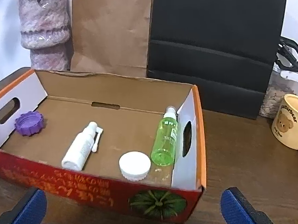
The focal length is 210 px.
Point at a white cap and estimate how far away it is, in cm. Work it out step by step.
Pixel: (134, 165)
Endpoints: (119, 166), (150, 166)
Apparent size = 150 - 119 = 31 px
True size ≈ 4.1 cm
Depth = focal length · true size / apparent size = 210 · 4.1 / 31 = 27.8 cm
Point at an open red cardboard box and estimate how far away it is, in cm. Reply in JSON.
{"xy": [56, 178], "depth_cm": 20.6}
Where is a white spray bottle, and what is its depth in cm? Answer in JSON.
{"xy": [80, 147], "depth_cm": 27.7}
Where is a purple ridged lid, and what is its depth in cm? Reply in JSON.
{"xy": [29, 124], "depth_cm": 32.2}
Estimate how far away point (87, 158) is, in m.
0.297
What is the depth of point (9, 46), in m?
0.599
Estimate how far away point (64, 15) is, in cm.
43.9
